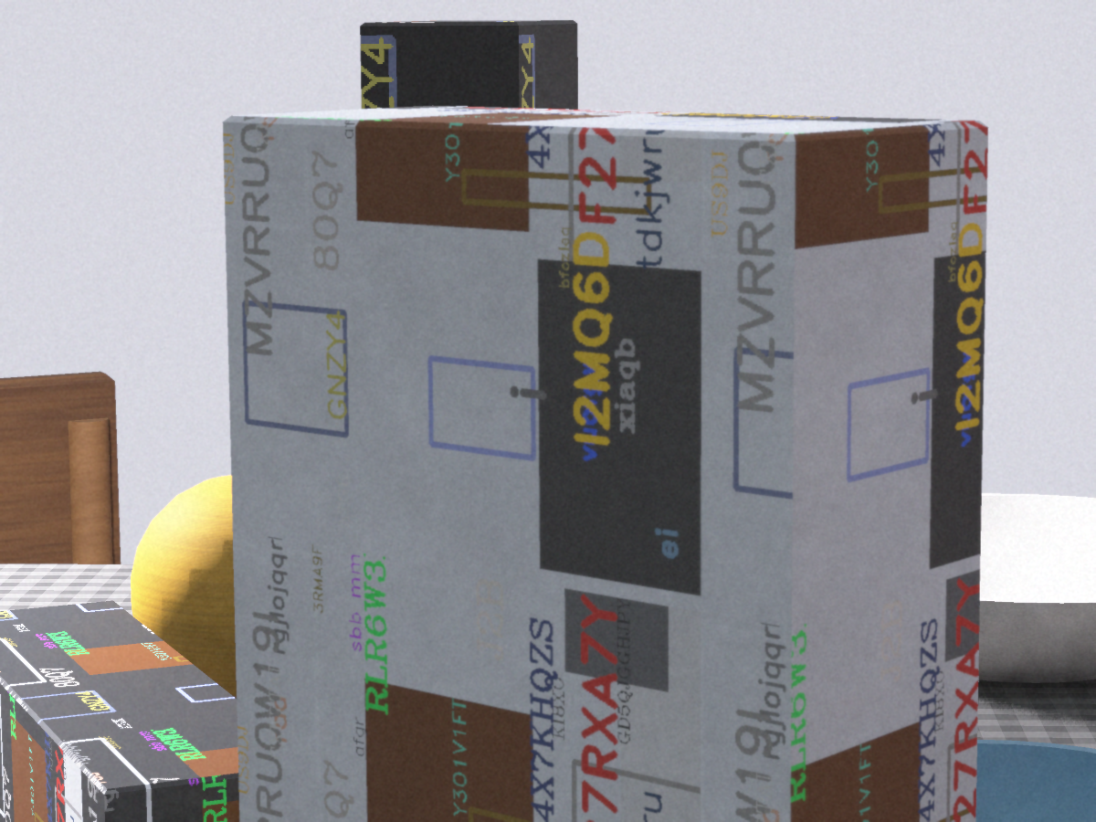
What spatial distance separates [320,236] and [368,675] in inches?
2.23

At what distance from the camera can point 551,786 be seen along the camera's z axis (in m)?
0.328

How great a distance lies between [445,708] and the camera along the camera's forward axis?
1.109 feet

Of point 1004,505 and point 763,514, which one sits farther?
point 1004,505

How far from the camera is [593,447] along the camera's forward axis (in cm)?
31.7

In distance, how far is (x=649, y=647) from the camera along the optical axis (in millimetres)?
315

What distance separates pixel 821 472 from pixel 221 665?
0.411 m

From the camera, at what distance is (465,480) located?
331 mm

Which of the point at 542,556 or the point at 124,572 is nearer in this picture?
the point at 542,556

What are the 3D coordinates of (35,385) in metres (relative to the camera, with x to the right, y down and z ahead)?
(-0.346, -0.017, 1.815)

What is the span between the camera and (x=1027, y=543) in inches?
32.97

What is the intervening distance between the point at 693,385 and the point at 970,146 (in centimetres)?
4.7

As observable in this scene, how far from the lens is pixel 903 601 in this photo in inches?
12.56

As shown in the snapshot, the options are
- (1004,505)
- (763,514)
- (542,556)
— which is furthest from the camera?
(1004,505)

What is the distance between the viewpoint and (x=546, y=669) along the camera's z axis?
1.070 ft

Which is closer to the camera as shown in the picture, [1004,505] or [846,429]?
[846,429]

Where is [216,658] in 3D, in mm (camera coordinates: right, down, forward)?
(-85, 64, 692)

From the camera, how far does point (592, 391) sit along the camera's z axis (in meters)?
0.316

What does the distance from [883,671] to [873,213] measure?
0.054 meters

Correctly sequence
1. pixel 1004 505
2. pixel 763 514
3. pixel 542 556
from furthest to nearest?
pixel 1004 505 > pixel 542 556 > pixel 763 514

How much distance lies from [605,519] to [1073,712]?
1.380 feet

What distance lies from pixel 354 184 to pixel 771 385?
0.067 metres

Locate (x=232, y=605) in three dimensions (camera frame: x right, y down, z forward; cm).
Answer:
(-8.1, 5.0, 68.8)
